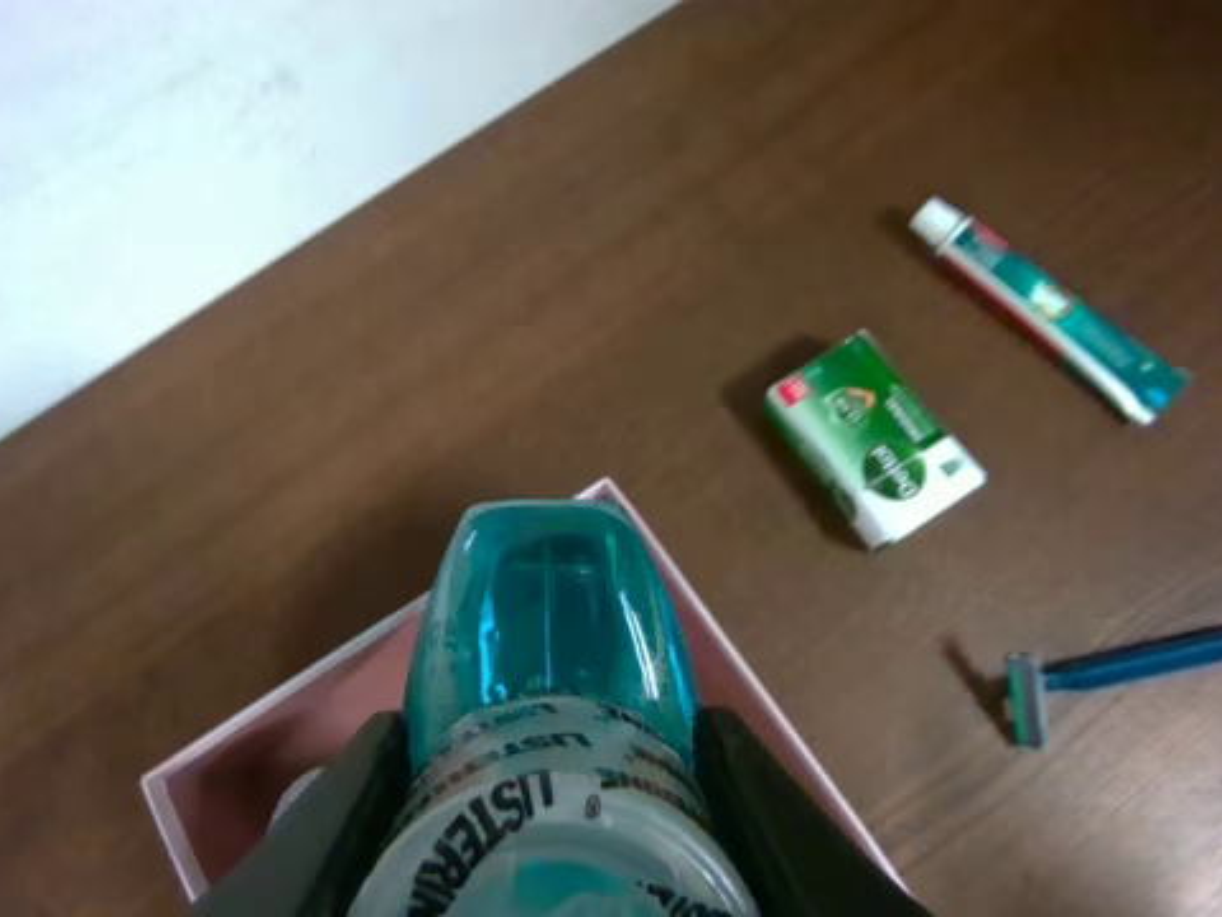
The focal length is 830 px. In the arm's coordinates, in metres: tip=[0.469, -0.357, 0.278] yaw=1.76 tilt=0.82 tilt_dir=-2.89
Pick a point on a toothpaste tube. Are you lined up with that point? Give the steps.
Toothpaste tube: pixel (1134, 378)
Going straight down, the gripper lands at: (554, 752)
Offset right in the picture ≈ 0.252 m
Offset up in the picture ≈ 0.173 m
Picture right, in the arm's axes = (cos(yaw), sin(yaw)) = (cos(1.76), sin(1.76)) = (-0.188, 0.982)
Picture up, in the arm's axes = (-sin(yaw), cos(yaw)) = (-0.982, -0.188)
Move = offset right · picture right + offset up · picture up = 0.252 · (-0.188, 0.982) + 0.173 · (-0.982, -0.188) = (-0.217, 0.215) m
New position = tip + move = (0.469, -0.357) + (-0.217, 0.215) = (0.252, -0.142) m
Length of the move = √((-0.217)² + 0.215²) = 0.305 m
Lined up (within 0.02 m)? 0.305 ≥ 0.02, so no
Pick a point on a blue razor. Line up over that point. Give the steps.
Blue razor: pixel (1202, 648)
Going straight down, the gripper lands at: (554, 752)
Offset right in the picture ≈ 0.258 m
Offset up in the picture ≈ 0.049 m
Picture right, in the arm's axes = (cos(yaw), sin(yaw)) = (cos(1.76), sin(1.76)) = (-0.188, 0.982)
Picture up, in the arm's axes = (-sin(yaw), cos(yaw)) = (-0.982, -0.188)
Move = offset right · picture right + offset up · picture up = 0.258 · (-0.188, 0.982) + 0.049 · (-0.982, -0.188) = (-0.097, 0.244) m
New position = tip + move = (0.469, -0.357) + (-0.097, 0.244) = (0.372, -0.113) m
Length of the move = √((-0.097)² + 0.244²) = 0.263 m
Lined up already (within 0.02 m)? 0.263 ≥ 0.02, so no
